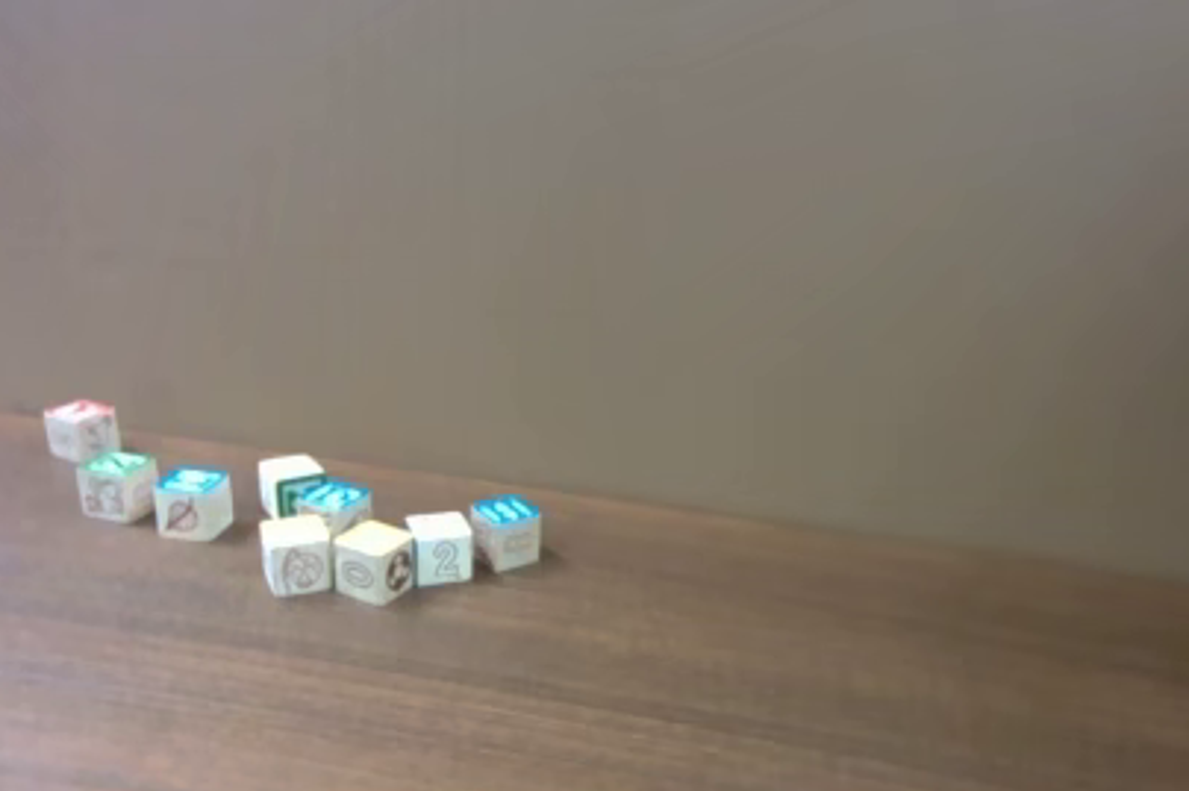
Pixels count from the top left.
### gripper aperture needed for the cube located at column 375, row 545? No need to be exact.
4 centimeters

